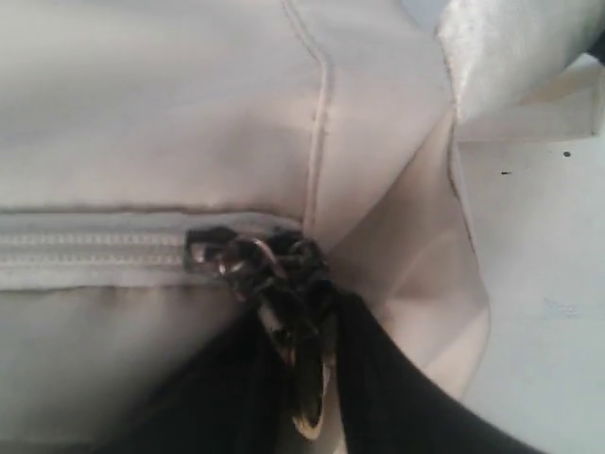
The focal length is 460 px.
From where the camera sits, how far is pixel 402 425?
6.5cm

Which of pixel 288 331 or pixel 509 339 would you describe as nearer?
pixel 288 331

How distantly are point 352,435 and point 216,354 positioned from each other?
30 millimetres

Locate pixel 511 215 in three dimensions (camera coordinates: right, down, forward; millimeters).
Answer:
(128, 6, 286)

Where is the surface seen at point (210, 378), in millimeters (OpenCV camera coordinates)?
(-15, 29, 79)

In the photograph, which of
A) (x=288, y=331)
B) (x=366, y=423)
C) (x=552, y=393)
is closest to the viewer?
(x=366, y=423)

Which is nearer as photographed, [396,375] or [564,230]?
[396,375]

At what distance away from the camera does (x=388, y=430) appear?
64 mm

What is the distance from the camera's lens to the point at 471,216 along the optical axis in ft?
0.947

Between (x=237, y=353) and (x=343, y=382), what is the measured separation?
0.025m

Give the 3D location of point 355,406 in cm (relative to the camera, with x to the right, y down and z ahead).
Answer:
(1.0, 3.6, 8.4)

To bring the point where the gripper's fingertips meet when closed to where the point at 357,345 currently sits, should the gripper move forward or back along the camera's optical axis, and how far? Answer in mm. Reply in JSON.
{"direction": "back", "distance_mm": 29}

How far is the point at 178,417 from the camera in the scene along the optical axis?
6.7cm

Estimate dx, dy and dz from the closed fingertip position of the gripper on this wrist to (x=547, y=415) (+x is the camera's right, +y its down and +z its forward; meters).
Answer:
(0.115, 0.068, 0.104)

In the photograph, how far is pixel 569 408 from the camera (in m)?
0.224

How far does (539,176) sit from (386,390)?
266 mm

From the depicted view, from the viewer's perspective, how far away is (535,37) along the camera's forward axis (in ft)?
0.354

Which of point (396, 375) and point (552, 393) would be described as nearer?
point (396, 375)

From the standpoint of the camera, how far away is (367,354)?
0.087 meters

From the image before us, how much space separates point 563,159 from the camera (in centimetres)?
30.2

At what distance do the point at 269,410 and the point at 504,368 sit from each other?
190 mm

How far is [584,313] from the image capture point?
9.75 inches

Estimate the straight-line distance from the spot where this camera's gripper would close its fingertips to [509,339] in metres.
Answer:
0.170

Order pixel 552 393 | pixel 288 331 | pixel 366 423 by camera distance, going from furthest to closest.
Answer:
pixel 552 393 → pixel 288 331 → pixel 366 423

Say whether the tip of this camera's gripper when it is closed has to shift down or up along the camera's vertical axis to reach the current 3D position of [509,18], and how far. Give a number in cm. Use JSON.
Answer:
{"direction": "up", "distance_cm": 7.5}

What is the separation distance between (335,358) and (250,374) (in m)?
0.033
